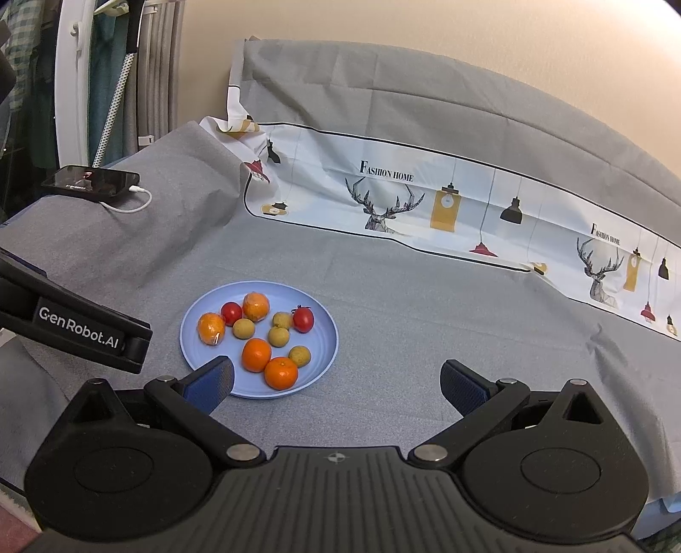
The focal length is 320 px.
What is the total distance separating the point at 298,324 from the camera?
1.340 ft

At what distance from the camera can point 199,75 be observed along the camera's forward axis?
2.731ft

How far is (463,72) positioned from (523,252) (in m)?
0.456

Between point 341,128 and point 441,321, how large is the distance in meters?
0.483

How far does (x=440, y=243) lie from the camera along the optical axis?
0.679 m

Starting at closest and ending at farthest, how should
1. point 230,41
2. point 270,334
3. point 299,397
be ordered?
point 299,397 < point 270,334 < point 230,41

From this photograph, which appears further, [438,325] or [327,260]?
[327,260]

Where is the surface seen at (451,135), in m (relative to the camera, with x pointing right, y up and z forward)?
(0.257, 0.340, 0.634)

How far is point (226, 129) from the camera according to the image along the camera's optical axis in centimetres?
56.0

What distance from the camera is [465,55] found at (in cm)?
64.7

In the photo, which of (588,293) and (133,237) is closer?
(133,237)

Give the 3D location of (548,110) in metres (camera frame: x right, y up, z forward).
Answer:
(0.506, 0.422, 0.555)

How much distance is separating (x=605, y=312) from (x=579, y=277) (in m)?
0.116

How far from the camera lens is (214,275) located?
0.484 metres

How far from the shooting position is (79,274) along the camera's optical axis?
28.1 cm

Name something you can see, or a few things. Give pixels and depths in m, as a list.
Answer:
- oranges [211, 328]: 0.360 m
- patterned white cloth [447, 204]: 0.703 m
- light blue plate [324, 353]: 0.384 m
- black phone [92, 181]: 0.328 m

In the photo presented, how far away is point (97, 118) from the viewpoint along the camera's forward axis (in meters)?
0.679

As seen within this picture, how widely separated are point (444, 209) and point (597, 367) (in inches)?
19.26
